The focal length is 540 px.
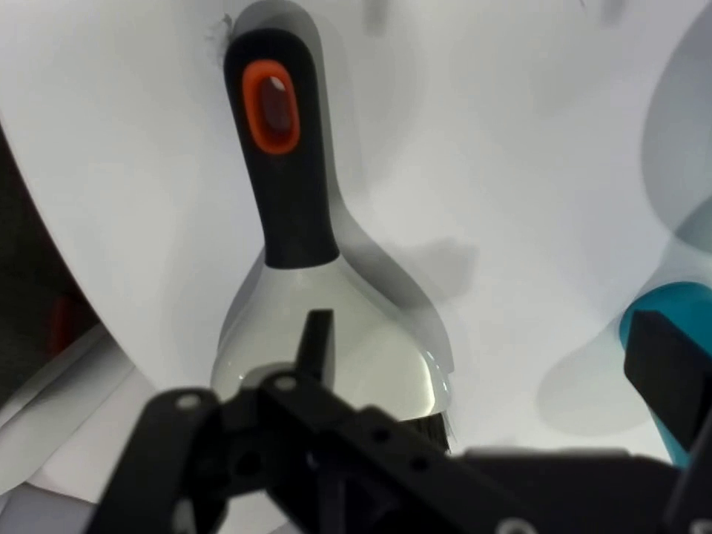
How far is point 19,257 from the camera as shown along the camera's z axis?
112.2 cm

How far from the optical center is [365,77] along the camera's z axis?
0.245 metres

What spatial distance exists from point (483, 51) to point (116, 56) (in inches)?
6.27

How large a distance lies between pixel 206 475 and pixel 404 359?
199 mm

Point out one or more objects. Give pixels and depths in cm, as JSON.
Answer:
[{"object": "brush", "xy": [299, 200], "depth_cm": 24.1}]

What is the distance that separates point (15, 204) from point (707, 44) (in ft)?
3.768

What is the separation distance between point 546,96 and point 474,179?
0.052 metres

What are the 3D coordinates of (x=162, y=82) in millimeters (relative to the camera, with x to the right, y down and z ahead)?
(-85, -81, 244)

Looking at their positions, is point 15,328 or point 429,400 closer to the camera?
point 429,400

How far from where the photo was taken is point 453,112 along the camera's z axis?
25.6 cm

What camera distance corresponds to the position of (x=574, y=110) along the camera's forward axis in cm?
25.7

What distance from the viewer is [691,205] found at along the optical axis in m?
0.289

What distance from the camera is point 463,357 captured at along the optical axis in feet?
1.144

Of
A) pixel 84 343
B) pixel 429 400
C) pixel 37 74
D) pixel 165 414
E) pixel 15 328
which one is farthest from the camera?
pixel 15 328

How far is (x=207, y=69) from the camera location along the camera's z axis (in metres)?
0.241

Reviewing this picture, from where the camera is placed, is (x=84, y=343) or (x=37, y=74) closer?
(x=37, y=74)

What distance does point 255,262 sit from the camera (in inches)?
11.73

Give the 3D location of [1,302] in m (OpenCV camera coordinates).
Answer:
(-0.744, 0.076, 1.179)
